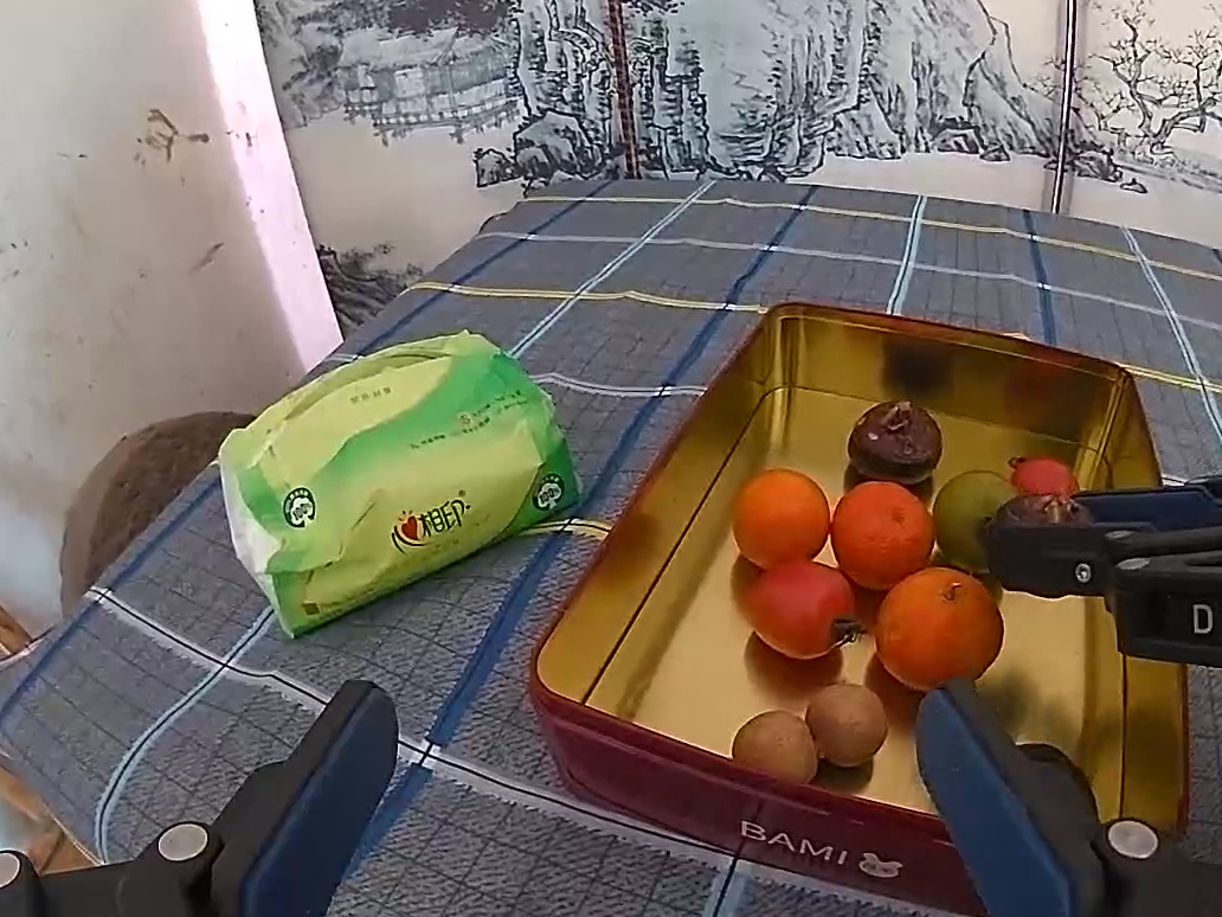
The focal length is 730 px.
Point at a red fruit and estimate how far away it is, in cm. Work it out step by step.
Position in the image: (802, 607)
Endpoints: (755, 632), (850, 585)
Size in pixels = sqrt((850 - 755)^2 + (632 - 585)^2) = 106 px
Real size ≈ 3.4 cm
Depth = focal length * real size / size in pixels = 730 * 3.4 / 106 = 23.4 cm
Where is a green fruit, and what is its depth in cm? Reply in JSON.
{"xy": [966, 505], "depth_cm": 24.4}
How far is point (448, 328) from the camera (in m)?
0.461
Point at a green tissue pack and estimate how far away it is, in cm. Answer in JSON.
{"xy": [426, 451], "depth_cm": 26.3}
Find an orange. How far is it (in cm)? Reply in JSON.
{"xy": [940, 623], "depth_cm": 20.5}
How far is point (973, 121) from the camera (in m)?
0.669
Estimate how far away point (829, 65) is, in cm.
66.9
